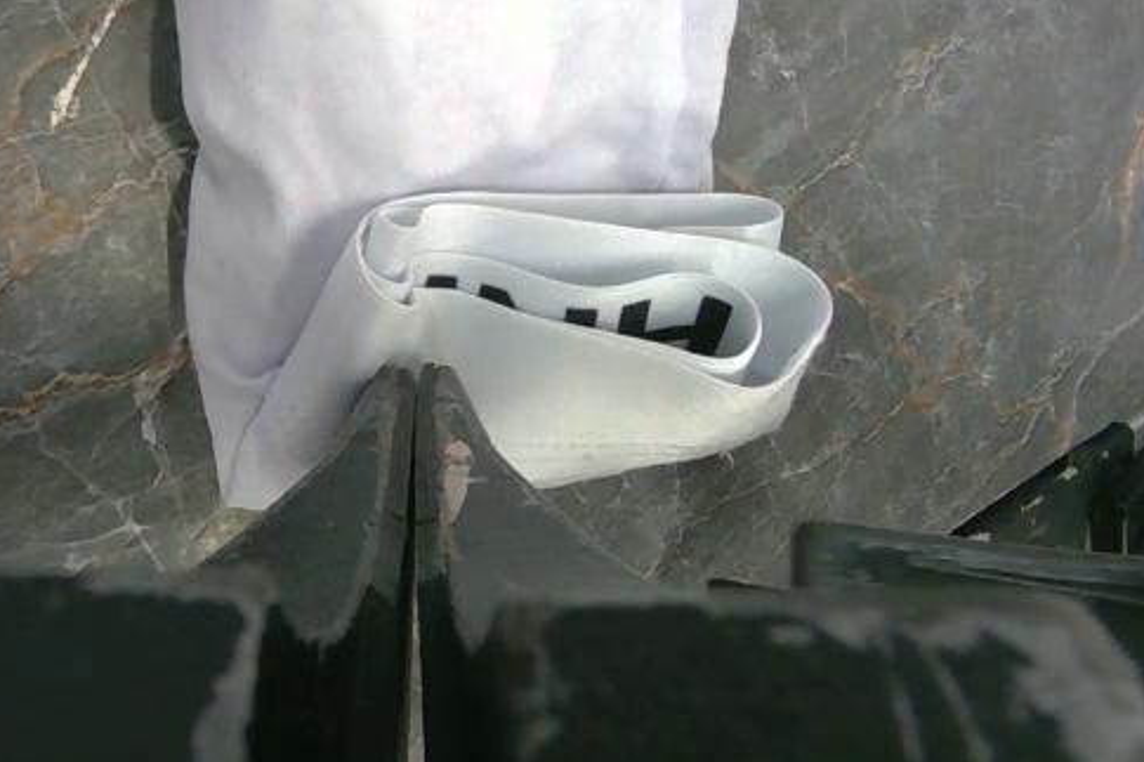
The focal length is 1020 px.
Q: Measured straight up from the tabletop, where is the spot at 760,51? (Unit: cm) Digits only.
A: 0.0
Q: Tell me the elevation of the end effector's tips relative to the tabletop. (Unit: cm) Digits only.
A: 1.7
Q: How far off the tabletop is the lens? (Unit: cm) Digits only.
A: 14.1
